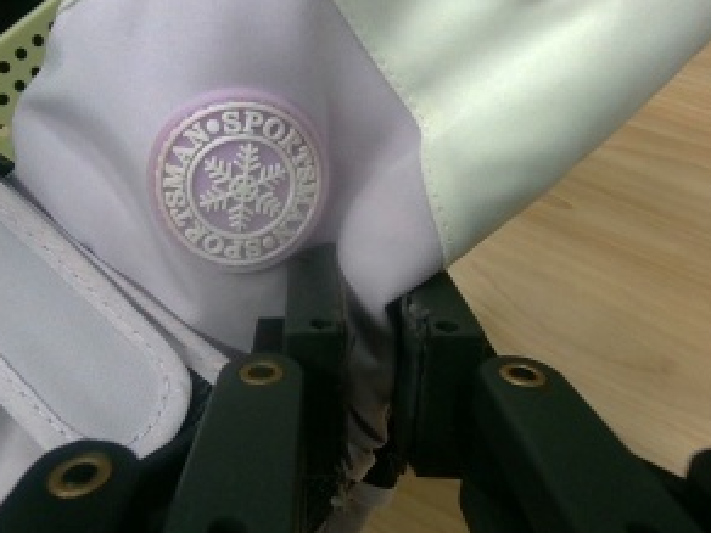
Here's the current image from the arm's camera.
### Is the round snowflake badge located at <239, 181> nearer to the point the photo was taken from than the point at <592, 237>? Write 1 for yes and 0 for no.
1

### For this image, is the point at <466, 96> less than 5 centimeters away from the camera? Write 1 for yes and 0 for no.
0

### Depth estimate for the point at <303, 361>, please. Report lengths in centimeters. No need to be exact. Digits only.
7

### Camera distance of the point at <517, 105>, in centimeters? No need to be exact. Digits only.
8

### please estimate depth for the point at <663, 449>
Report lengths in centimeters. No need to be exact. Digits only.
23

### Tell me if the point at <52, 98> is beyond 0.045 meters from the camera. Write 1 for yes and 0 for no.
1

